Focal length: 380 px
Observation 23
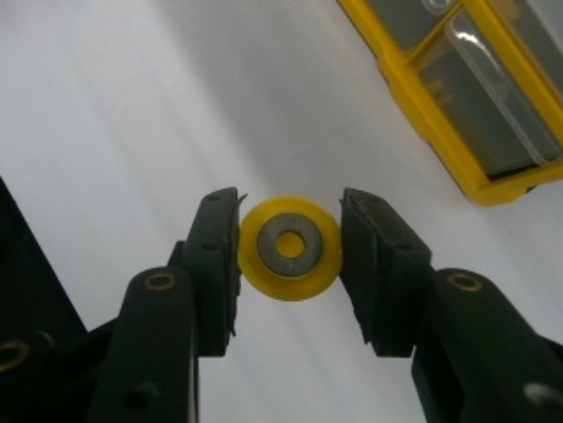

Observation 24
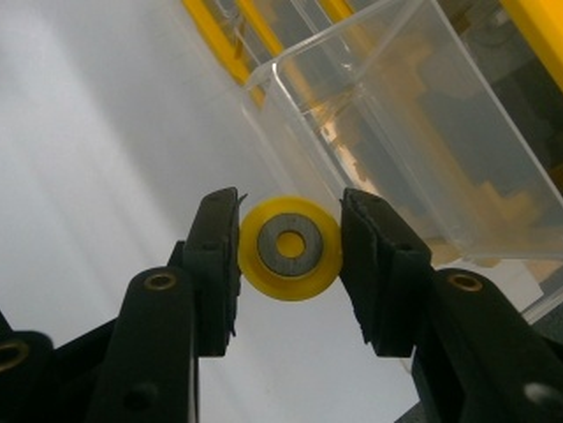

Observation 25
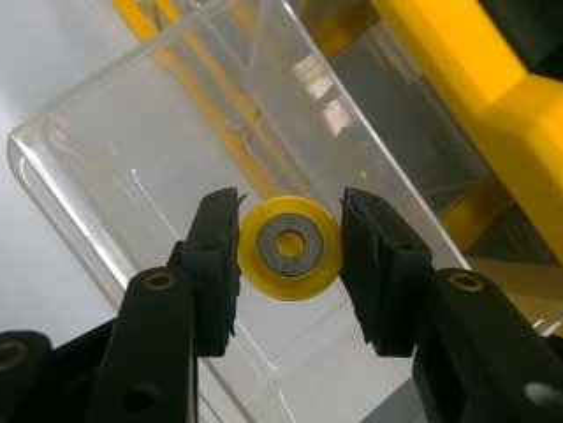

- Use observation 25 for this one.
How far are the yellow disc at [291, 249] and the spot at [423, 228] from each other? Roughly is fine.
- 35 mm
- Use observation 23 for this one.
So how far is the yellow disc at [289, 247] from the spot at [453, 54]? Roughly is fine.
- 260 mm
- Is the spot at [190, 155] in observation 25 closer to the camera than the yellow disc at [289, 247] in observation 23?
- nope
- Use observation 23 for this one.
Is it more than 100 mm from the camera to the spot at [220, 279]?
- nope
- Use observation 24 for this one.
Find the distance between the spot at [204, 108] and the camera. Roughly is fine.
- 417 mm
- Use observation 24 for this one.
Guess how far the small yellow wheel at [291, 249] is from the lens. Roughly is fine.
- 90 mm
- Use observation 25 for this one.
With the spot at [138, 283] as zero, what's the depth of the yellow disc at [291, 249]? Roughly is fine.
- 21 mm
